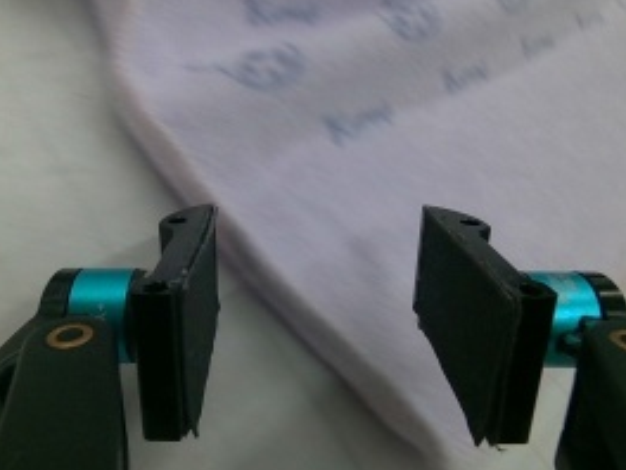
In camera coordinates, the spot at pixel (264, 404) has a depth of 10.5 centimetres.
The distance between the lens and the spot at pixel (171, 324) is 6.7 centimetres.
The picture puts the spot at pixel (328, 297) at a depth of 10.4 centimetres.
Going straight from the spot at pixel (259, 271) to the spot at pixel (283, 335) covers 1.9 centimetres.
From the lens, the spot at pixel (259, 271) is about 10.2 centimetres away.
